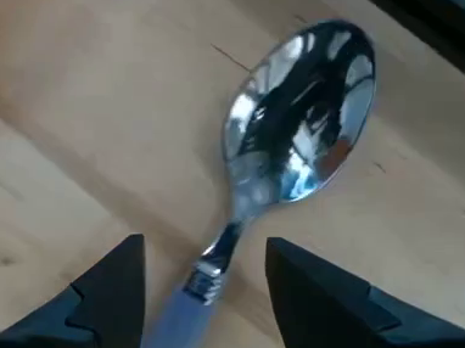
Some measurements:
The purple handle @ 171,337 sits 0.031 m from the gripper's fingertips.
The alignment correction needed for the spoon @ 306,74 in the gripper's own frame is 0.023 m right and 0.046 m up.
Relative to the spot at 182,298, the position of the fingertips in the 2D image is higher.
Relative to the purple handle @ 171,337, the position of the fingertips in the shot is higher.
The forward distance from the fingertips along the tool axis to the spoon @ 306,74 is 0.011 m.
